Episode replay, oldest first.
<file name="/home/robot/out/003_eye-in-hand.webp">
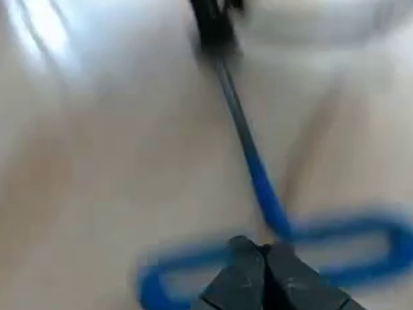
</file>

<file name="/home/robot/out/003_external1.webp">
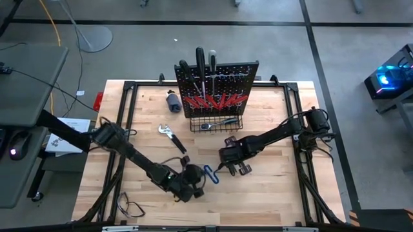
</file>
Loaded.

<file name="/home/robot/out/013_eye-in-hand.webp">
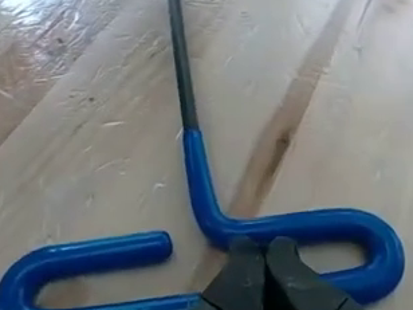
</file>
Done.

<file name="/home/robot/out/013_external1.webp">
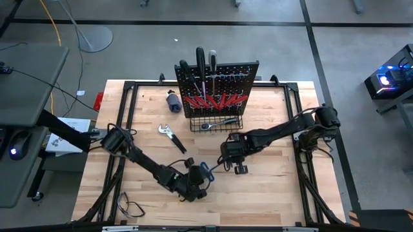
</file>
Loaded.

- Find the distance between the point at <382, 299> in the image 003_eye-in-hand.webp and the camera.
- approximately 0.136 m
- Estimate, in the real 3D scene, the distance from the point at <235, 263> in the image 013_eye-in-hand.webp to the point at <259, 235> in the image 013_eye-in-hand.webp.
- approximately 0.014 m
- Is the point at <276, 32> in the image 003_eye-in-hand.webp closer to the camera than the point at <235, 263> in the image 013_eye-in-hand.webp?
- no
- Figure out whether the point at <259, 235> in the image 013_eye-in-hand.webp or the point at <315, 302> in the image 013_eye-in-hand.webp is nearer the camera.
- the point at <315, 302> in the image 013_eye-in-hand.webp
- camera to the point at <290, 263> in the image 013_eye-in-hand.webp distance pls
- approximately 0.088 m
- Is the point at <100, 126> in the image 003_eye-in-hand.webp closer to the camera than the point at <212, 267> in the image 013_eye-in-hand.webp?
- no
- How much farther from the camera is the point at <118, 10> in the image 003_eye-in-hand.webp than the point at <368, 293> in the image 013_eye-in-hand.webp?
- 0.161 m
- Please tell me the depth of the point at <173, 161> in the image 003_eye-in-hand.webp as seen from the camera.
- approximately 0.175 m
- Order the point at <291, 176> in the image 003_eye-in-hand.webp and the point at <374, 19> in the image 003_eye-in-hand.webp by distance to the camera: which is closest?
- the point at <291, 176> in the image 003_eye-in-hand.webp
